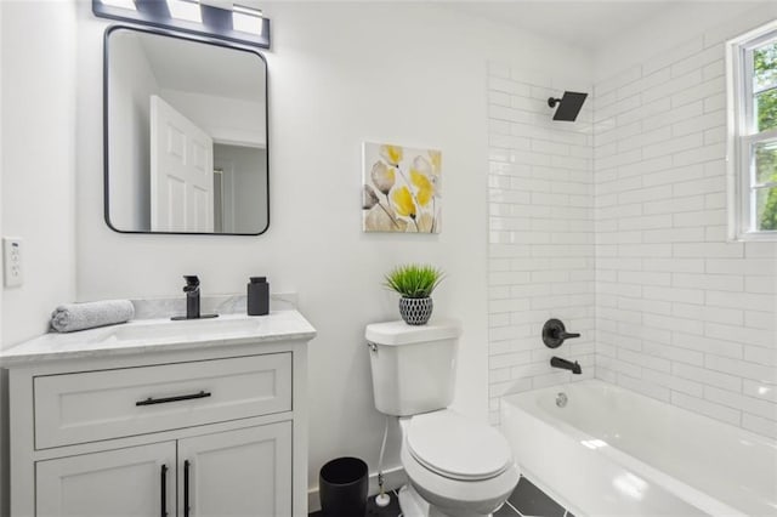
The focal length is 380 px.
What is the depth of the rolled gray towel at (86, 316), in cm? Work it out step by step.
Endpoints: (49, 321), (135, 308)
Actual span ≈ 29.4 cm
Apparent span = √((135 − 49)² + (321 − 308)²) = 87 px
Depth = focal length × actual span / apparent span = 380 × 29.4 / 87 = 128.4 cm
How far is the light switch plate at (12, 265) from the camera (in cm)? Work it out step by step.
Endpoints: (11, 237), (13, 288)
Actual span ≈ 14.1 cm
Apparent span = √((13 − 11)² + (288 − 237)²) = 51 px
Depth = focal length × actual span / apparent span = 380 × 14.1 / 51 = 105.1 cm
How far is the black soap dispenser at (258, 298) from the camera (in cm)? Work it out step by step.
Endpoints: (258, 276), (258, 316)
Actual span ≈ 16.3 cm
Apparent span = 316 − 276 = 40 px
Depth = focal length × actual span / apparent span = 380 × 16.3 / 40 = 154.8 cm
